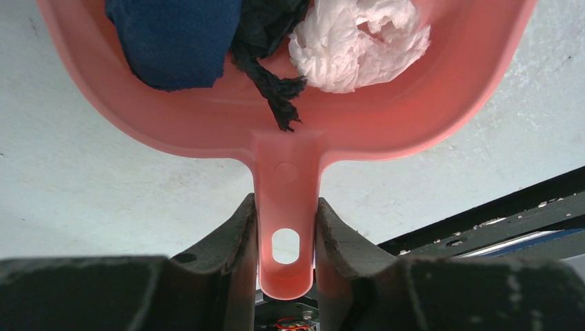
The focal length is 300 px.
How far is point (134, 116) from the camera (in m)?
0.109
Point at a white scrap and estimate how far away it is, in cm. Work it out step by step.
Pixel: (355, 41)
Edge pixels: (288, 46), (428, 46)
Apparent size = 428 - 288 = 140 px
Actual size ≈ 5.3 cm
Distance = focal length * actual size / apparent size = 300 * 5.3 / 140 = 11.4 cm
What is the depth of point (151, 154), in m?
0.167
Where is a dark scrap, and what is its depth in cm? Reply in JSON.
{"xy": [266, 81], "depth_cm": 11.6}
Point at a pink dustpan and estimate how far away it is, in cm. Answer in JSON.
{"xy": [300, 131], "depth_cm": 12.0}
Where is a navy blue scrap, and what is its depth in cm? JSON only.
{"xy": [172, 41], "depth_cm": 10.2}
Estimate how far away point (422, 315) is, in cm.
3.2
